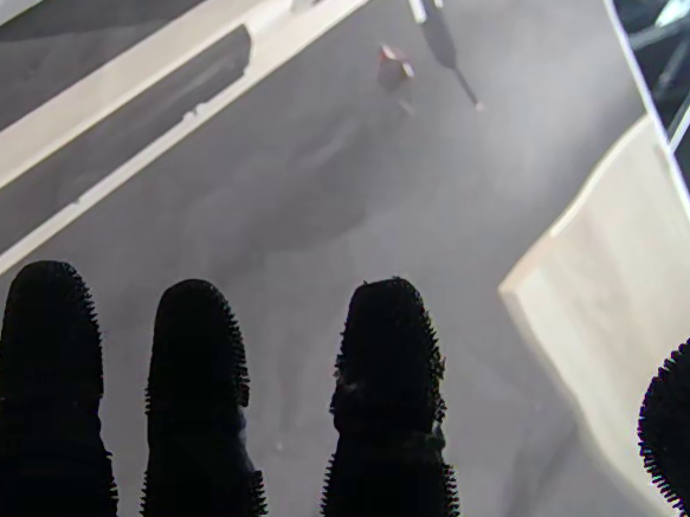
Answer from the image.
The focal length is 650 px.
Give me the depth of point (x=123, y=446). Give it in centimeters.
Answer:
57.3 centimeters
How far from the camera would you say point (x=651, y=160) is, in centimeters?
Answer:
129.4 centimeters
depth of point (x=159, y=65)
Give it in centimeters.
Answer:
64.0 centimeters
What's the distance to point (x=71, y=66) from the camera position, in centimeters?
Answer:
57.7 centimeters
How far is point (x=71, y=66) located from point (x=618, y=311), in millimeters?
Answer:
958 millimeters
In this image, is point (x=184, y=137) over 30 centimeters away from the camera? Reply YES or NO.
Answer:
YES
